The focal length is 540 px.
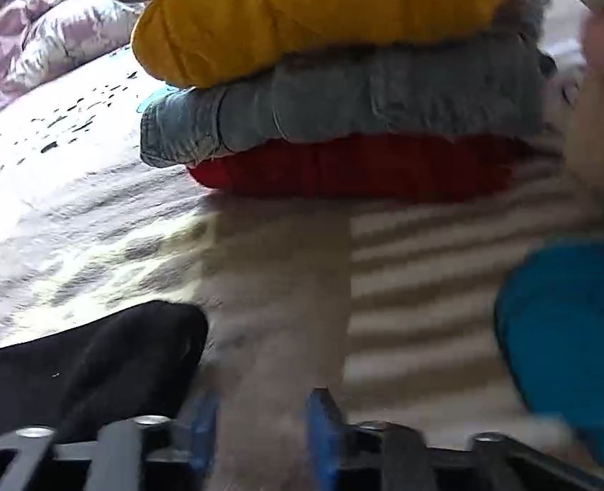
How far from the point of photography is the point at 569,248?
0.193 metres

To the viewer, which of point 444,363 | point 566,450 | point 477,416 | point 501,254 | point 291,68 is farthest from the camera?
point 291,68

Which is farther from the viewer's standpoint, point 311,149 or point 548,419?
point 311,149

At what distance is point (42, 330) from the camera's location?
0.946 feet

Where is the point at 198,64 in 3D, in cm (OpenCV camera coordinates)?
(-5.1, -9.1, 25.4)

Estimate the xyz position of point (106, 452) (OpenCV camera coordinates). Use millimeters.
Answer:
(-31, 33, 78)

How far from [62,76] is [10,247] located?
0.988 m

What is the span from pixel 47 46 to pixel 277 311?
134.3 centimetres

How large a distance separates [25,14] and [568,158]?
162.1 cm

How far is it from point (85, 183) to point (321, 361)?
33.4 cm

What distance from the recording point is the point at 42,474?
70mm

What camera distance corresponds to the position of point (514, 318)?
177 mm

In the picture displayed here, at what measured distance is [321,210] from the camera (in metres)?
0.280

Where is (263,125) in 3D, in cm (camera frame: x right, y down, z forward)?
(-1.9, -5.9, 25.9)

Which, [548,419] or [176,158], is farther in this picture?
[176,158]

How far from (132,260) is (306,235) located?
0.114 m

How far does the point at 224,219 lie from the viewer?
0.309m

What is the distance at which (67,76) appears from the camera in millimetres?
1184

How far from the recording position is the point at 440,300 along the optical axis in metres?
0.199

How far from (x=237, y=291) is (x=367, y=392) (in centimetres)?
9.5

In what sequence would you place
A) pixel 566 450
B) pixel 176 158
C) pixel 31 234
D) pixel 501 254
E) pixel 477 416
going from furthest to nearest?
pixel 31 234 > pixel 176 158 > pixel 501 254 > pixel 477 416 > pixel 566 450

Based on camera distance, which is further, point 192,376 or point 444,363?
point 192,376

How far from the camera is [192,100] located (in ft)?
0.933
